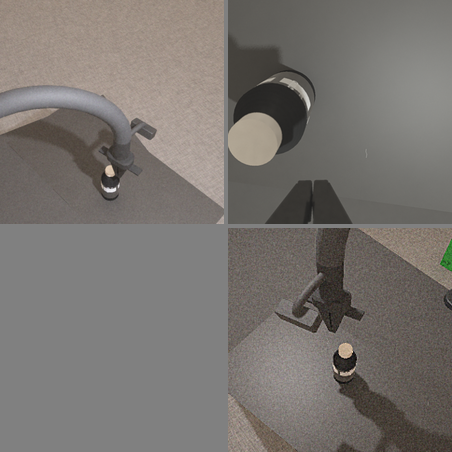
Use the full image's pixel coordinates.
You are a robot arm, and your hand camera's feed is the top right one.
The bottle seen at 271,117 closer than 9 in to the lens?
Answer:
Yes.
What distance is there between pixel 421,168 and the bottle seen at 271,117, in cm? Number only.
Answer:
20.3
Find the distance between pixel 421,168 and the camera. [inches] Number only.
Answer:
11.8
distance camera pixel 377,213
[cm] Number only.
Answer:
31.7
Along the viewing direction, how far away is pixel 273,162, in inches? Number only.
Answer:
11.7
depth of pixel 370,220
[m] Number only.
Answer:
0.320
